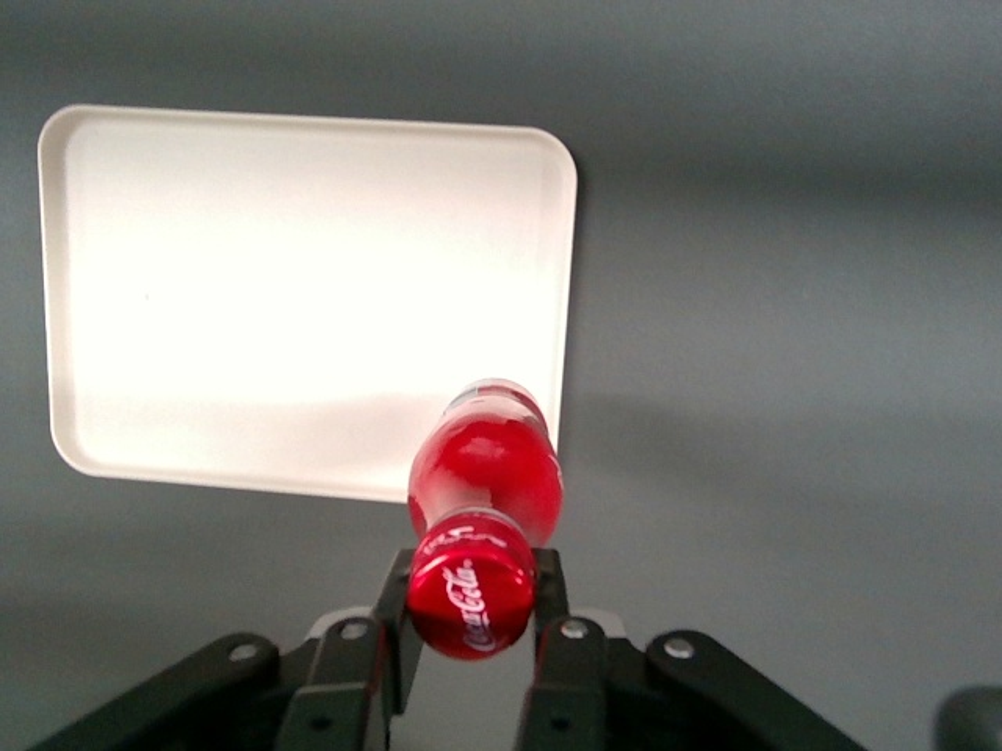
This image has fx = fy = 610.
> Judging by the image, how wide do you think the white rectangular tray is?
The estimated width of the white rectangular tray is 0.271 metres.
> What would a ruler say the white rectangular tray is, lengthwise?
From one end to the other, the white rectangular tray is roughly 0.381 metres.
